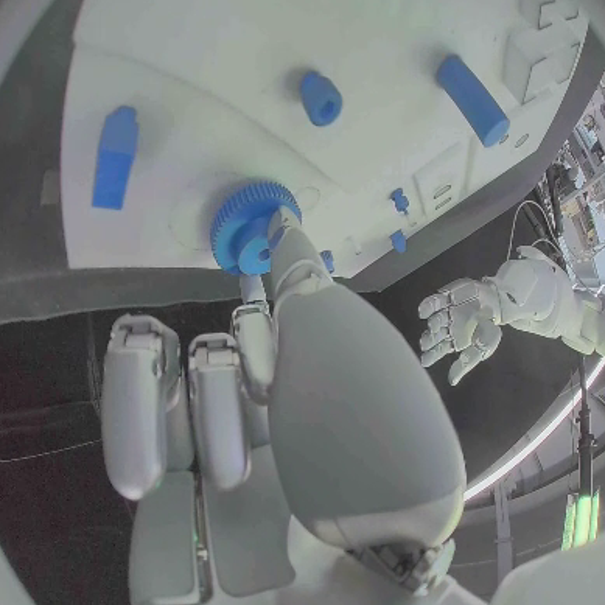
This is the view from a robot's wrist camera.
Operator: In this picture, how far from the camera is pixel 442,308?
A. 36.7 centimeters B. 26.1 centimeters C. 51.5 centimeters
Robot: B
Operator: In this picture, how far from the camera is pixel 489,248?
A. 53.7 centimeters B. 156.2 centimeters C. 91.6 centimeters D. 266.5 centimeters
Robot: A
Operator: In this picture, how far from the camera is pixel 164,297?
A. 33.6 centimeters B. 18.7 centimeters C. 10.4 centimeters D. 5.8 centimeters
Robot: B
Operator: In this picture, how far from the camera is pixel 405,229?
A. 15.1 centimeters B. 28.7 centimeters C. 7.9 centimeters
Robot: B
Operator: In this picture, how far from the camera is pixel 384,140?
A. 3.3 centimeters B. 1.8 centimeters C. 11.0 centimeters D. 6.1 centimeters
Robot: C
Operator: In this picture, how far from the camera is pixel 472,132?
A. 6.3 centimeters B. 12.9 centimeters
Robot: B
